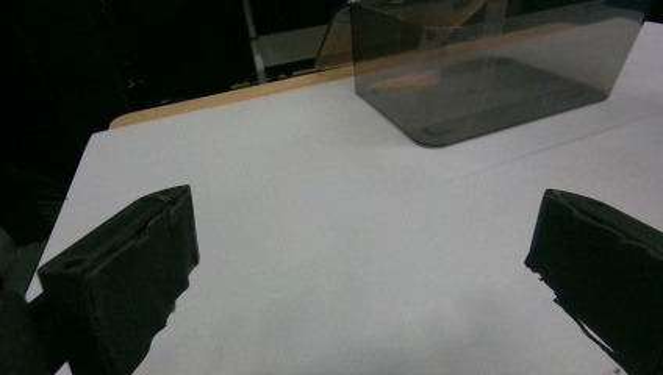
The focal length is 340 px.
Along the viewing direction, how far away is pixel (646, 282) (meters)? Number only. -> 0.062
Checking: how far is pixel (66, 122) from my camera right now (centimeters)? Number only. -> 119.2
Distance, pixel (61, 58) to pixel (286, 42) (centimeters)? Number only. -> 90.9
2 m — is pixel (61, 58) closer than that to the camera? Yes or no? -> yes
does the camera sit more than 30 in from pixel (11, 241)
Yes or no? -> yes
